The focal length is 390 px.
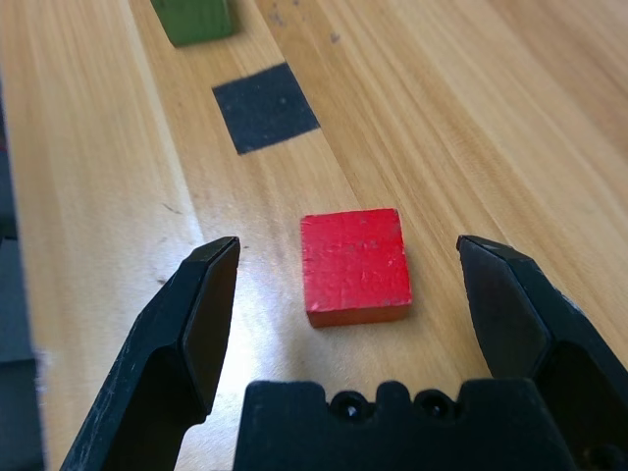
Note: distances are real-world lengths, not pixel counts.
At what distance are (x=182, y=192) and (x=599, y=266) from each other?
21.1 cm

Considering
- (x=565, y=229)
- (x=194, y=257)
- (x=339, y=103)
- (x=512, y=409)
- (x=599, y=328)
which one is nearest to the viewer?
(x=512, y=409)

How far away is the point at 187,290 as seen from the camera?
0.298 feet

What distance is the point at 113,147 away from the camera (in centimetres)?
22.1

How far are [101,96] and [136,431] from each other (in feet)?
0.75

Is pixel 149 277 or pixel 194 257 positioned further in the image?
pixel 149 277

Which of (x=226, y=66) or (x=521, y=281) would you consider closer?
(x=521, y=281)

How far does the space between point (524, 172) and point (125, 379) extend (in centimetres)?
20.7

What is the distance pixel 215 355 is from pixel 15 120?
22.7 centimetres

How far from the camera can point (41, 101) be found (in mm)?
236

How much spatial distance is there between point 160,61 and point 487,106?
20.4cm

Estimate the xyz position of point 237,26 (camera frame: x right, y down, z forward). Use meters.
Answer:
(-0.046, -0.140, 0.256)

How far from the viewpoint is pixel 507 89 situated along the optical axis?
225 millimetres

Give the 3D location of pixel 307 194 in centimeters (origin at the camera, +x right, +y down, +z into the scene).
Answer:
(0.0, -2.1, 20.3)

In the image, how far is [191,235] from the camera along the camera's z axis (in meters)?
0.20

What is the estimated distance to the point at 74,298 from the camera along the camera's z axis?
185 mm

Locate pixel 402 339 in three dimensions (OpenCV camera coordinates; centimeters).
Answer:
(4.2, 4.6, 17.1)

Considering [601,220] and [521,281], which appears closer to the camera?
[521,281]

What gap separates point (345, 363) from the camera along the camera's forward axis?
0.17 m

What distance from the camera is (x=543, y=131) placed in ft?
0.69

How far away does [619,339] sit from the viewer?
166 millimetres

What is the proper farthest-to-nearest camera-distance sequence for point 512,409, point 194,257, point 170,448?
1. point 194,257
2. point 170,448
3. point 512,409

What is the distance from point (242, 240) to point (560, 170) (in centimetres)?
17.1
